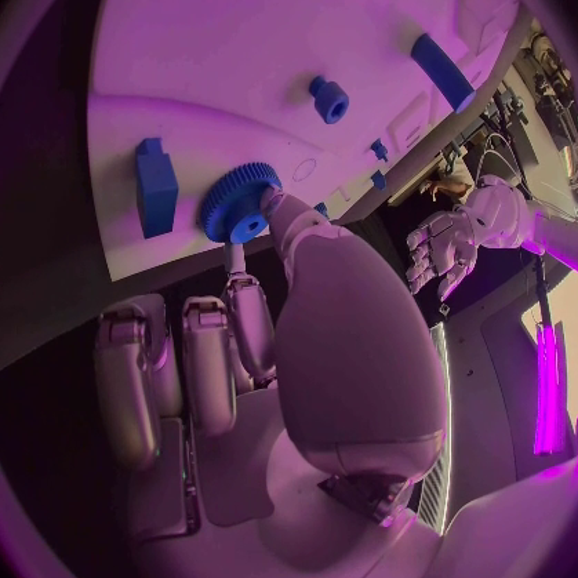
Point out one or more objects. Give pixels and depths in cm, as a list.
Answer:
- blue block [155, 184]: 4.7 cm
- gear [239, 203]: 10.9 cm

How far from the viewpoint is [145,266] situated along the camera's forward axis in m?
0.12

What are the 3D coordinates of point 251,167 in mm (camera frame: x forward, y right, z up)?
(100, -22, 58)

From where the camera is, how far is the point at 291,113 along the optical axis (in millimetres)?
71

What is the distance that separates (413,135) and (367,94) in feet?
0.54

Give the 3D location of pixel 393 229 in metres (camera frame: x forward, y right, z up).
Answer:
(2.742, 1.739, 0.770)

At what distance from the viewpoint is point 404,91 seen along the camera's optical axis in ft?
0.35

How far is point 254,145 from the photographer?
3.56 inches

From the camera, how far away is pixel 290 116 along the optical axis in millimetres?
72

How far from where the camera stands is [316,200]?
0.715 feet

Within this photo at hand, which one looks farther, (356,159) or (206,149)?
(356,159)

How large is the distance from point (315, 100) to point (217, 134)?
0.05 metres

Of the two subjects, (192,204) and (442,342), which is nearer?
(192,204)

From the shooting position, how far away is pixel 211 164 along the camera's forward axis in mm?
84

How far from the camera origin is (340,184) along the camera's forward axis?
0.21 m

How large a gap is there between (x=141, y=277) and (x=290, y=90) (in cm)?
15.3

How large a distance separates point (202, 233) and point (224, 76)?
10.6 cm

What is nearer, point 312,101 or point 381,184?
point 312,101
